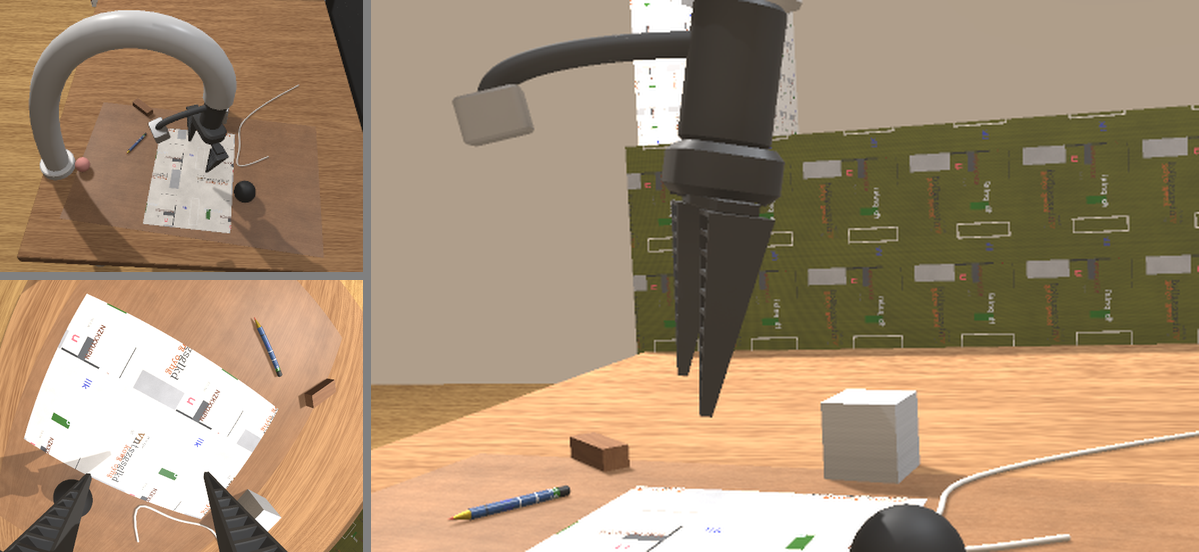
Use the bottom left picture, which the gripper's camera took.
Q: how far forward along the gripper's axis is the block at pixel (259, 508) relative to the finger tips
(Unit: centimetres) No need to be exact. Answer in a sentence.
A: For the fingertips to be even with the block at pixel (259, 508), the arm must advance 4 centimetres.
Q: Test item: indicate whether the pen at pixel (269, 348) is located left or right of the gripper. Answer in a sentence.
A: From the hand's current position, the pen at pixel (269, 348) is to the right.
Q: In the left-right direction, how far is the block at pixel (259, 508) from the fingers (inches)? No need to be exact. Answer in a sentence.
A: The arm's lateral step to align the jaws with the block at pixel (259, 508) is 6 inches right.
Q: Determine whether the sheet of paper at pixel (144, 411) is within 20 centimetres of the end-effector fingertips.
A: yep
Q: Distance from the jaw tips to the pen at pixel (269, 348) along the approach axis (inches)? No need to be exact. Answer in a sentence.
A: The forward offset of the pen at pixel (269, 348) from the gripper's fingertips along the tool axis is 5 inches.
